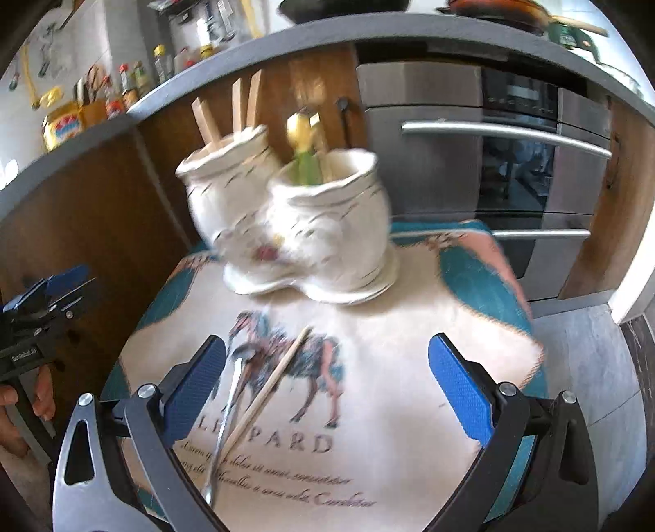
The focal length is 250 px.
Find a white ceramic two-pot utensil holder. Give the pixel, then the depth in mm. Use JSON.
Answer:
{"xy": [295, 229], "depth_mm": 175}

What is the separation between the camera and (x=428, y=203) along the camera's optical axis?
44.7cm

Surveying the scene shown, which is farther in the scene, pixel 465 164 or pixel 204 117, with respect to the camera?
pixel 465 164

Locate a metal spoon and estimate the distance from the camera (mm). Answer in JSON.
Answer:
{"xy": [227, 413], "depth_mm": 168}

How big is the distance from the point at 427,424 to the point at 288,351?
12.7cm

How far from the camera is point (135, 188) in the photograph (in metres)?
0.41

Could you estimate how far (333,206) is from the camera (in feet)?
0.53

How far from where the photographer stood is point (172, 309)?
10.72 inches

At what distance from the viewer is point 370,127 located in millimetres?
366

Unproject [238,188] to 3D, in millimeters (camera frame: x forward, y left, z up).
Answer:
(177, 65, 60)

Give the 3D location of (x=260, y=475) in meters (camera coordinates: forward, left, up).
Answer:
(0.127, 0.045, -0.145)

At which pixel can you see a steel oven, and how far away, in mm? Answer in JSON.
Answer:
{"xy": [512, 164], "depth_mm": 349}

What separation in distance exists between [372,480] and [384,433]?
0.04m

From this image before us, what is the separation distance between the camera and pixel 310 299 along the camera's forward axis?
0.24 meters

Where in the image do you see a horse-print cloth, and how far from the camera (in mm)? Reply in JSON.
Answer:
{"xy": [389, 409], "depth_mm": 150}

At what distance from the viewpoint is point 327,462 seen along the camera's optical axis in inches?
5.14

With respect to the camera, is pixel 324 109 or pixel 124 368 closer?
pixel 124 368

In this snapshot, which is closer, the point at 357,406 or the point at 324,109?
the point at 357,406

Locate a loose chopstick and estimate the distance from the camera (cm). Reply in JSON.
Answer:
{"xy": [263, 393], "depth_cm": 17.7}

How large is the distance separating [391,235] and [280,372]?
0.634 feet

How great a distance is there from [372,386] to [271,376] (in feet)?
0.26

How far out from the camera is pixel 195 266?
32.1cm
